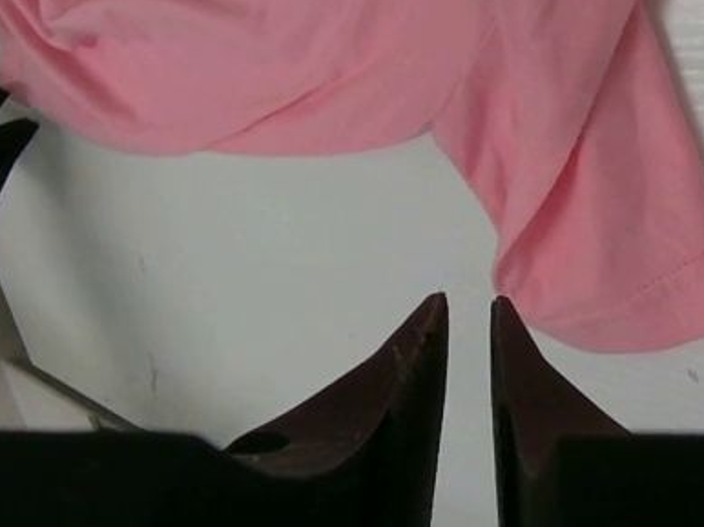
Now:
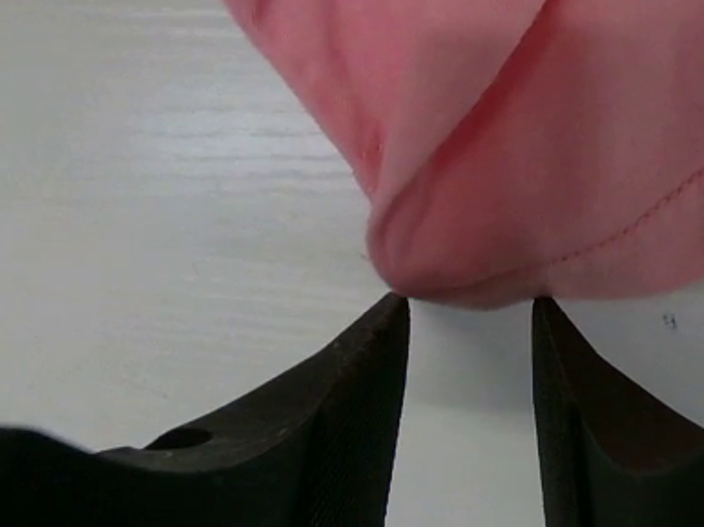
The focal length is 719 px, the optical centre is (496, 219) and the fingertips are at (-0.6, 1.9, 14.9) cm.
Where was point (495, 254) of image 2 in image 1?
[560, 308]
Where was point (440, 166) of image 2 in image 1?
[528, 254]
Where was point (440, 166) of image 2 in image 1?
[528, 254]
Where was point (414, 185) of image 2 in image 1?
[510, 261]
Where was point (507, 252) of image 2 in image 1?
[567, 308]
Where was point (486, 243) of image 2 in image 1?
[555, 301]
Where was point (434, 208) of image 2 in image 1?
[530, 278]
